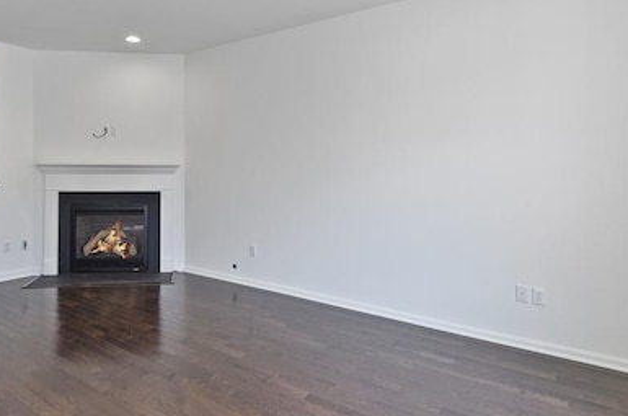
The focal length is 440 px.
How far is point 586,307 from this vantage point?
10.5 ft

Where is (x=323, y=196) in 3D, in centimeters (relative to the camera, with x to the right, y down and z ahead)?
(6, -12, 413)

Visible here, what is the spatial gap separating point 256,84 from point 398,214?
1950mm

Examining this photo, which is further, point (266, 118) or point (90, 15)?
point (266, 118)

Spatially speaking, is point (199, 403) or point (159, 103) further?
point (159, 103)

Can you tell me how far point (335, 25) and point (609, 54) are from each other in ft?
6.51

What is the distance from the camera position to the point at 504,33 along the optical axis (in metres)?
3.24

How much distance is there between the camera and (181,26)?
387 cm

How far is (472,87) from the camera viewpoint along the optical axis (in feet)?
11.1

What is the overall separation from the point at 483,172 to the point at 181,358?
2.48 meters

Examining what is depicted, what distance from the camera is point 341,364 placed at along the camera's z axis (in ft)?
9.73

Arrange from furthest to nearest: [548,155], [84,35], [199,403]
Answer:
[84,35], [548,155], [199,403]

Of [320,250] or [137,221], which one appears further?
[137,221]

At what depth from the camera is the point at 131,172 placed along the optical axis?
4.80m

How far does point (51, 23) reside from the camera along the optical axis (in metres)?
3.58

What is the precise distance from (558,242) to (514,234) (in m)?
0.25

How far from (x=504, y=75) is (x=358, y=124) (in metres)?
1.15

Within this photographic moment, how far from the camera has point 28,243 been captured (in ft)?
15.0

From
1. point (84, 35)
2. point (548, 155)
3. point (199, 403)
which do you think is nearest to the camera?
point (199, 403)

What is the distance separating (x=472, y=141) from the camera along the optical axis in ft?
11.2

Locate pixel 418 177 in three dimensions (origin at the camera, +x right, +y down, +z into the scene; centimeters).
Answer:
(79, -27, 365)

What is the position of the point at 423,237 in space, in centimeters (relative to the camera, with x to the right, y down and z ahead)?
(82, 21, 368)

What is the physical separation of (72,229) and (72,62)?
6.40 ft
